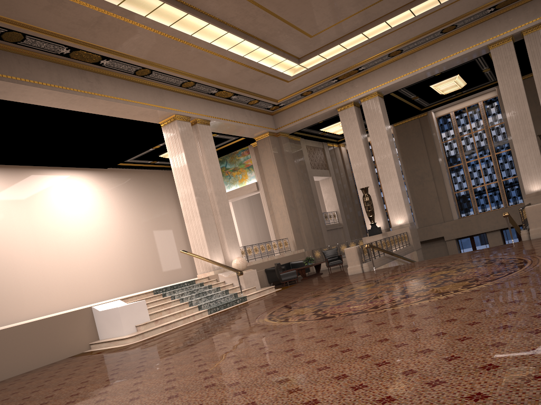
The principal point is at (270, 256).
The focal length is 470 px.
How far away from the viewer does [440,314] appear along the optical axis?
17.4 feet

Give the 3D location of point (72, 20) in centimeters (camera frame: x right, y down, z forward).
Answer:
(-444, -528, 1042)

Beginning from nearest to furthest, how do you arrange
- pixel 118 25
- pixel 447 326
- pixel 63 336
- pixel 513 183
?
pixel 447 326
pixel 63 336
pixel 118 25
pixel 513 183

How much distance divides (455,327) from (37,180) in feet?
53.9

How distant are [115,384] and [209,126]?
40.9 feet

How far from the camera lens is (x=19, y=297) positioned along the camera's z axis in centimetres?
1550

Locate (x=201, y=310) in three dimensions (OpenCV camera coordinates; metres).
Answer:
(-1.83, 1.45, 12.28)

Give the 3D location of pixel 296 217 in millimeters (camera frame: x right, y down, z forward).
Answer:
(1157, -1722, 20599)

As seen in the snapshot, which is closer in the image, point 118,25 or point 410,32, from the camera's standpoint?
point 118,25

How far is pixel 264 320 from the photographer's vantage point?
855 centimetres

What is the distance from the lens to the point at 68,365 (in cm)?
894

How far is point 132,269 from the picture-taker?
19.7m

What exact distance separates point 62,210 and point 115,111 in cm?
560

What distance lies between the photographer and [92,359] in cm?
884

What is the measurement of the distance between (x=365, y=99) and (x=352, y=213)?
8.51m

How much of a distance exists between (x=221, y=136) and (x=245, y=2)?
818 cm

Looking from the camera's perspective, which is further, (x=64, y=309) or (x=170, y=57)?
(x=64, y=309)

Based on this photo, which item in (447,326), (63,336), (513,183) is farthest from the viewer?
(513,183)

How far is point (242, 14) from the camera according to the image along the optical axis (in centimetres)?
1216

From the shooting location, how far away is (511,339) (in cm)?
372

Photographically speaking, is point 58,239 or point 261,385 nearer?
point 261,385

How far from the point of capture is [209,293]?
13805 mm

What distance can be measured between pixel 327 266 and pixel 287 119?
21.8 feet
